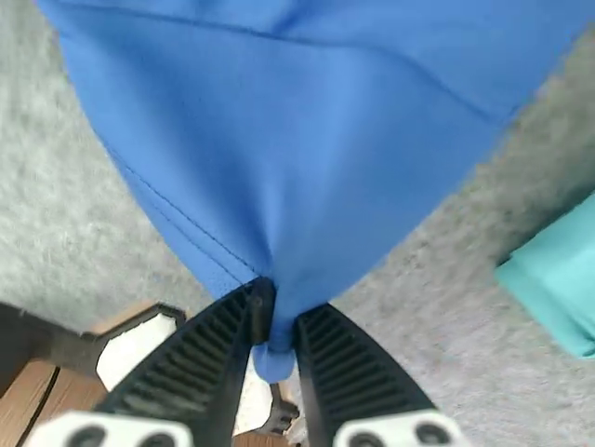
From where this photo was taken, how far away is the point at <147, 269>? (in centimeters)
22.7 centimeters
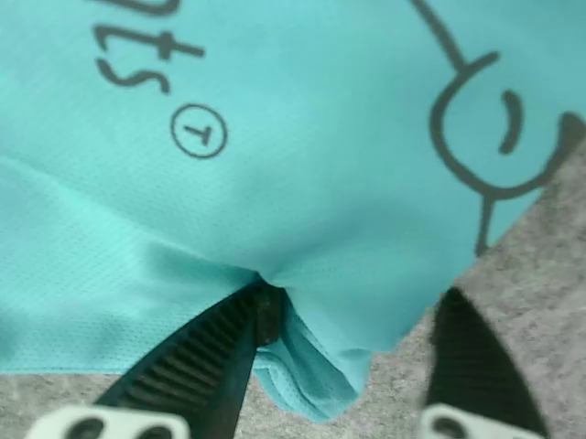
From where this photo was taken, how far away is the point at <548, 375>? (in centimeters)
14.6 centimeters
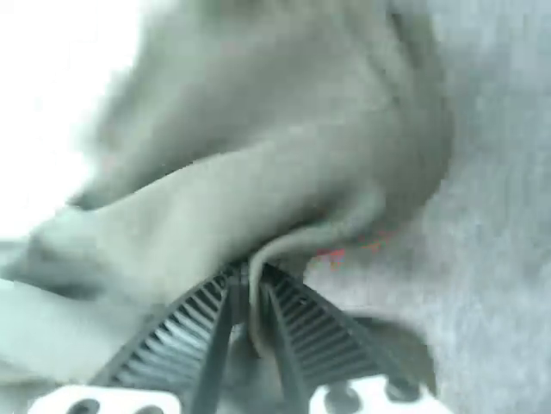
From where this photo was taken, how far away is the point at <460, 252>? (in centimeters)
18.6 centimeters
